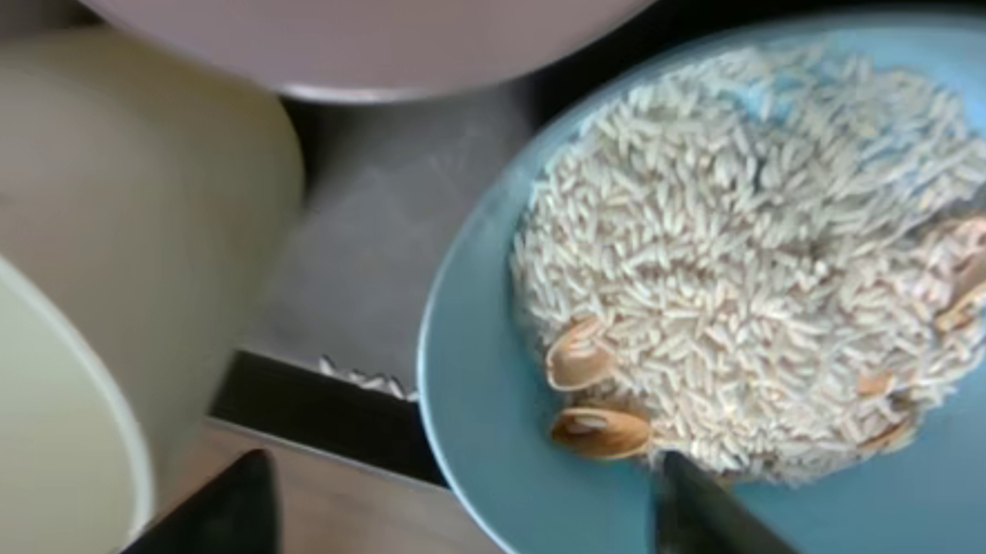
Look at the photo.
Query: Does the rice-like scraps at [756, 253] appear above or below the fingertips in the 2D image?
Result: above
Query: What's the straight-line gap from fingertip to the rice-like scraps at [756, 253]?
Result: ~0.089 metres
